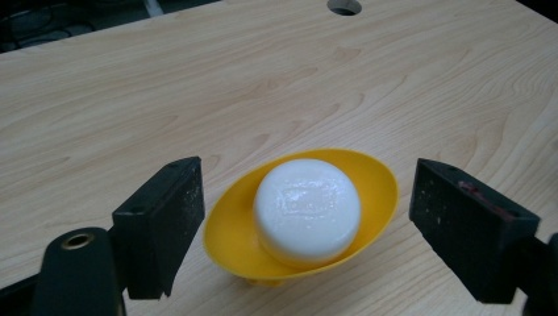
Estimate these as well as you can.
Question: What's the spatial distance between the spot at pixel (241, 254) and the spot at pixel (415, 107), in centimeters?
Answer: around 23.9 cm

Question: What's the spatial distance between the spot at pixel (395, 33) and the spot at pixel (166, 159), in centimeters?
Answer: around 32.5 cm

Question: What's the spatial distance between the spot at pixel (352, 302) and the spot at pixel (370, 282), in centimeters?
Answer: around 2.0 cm

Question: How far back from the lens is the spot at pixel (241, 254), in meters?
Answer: around 0.175 m

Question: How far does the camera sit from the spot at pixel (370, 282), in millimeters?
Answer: around 205 mm

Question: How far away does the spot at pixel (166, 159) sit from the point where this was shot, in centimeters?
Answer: around 25.3 cm

